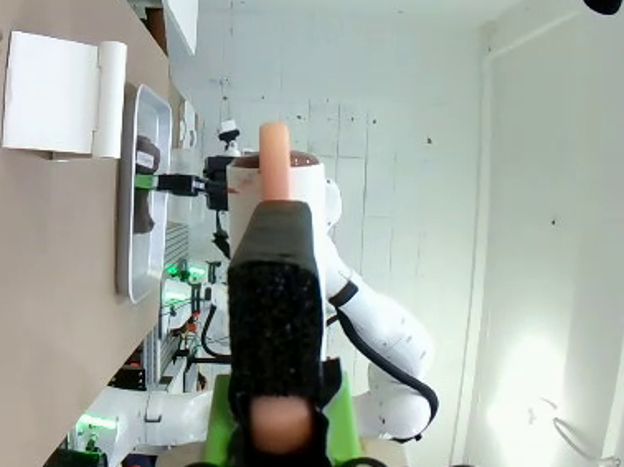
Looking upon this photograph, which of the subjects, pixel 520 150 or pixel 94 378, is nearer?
pixel 94 378

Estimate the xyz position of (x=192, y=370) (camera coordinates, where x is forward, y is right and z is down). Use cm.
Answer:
(278.4, -56.3, 66.0)

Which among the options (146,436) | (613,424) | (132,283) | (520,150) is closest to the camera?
(132,283)

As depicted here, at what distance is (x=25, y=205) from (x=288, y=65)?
3.547 meters

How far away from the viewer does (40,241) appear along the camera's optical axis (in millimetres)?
556

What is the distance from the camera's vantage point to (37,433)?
0.552 meters

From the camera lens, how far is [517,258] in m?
3.351

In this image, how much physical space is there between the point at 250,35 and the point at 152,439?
3.257 metres

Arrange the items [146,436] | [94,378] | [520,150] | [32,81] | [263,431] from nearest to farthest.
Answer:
[263,431] < [32,81] < [94,378] < [146,436] < [520,150]

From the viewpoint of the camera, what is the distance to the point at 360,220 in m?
3.930

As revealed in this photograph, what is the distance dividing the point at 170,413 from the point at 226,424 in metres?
1.099

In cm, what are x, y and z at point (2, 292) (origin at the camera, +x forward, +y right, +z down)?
(46.8, -26.5, 5.3)

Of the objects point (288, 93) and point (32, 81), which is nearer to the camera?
point (32, 81)

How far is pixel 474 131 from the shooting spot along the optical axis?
3.862 metres

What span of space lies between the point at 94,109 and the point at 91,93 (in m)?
0.016

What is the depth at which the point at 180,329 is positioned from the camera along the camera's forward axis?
2.489 meters

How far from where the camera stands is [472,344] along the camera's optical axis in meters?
3.908

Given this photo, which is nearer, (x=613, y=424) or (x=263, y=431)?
(x=263, y=431)

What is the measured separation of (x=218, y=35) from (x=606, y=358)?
306.8cm

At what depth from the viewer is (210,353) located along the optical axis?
2.647 metres

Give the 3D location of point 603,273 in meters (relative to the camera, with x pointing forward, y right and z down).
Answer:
(2.491, 1.316, 0.183)

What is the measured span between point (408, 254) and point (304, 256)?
3.868 metres

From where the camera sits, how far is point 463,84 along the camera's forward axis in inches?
151.97
